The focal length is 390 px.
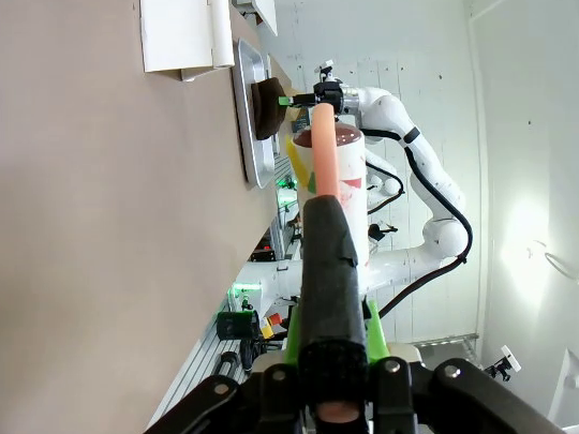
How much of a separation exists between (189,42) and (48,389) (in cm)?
39.7

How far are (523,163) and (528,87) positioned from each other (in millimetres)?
691

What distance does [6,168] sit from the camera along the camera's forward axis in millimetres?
206

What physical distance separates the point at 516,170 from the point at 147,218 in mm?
3631

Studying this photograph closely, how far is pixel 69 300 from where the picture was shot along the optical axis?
0.26 m

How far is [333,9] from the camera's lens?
4158 mm

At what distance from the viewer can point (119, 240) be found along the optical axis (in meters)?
0.35

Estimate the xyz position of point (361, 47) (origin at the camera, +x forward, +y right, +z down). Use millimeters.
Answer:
(4227, 831, -2008)

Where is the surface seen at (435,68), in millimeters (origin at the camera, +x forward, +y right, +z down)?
(4089, 1690, -1762)

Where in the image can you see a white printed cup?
[344,182]

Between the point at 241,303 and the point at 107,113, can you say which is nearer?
the point at 107,113

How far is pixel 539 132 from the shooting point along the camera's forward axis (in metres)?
2.63

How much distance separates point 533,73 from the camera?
2.59 meters

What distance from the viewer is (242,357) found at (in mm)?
1118

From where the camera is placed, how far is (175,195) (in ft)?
1.61

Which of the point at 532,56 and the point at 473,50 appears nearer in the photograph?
the point at 532,56

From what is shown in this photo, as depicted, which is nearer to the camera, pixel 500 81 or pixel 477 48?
pixel 500 81

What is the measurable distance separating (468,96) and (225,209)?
4.24m
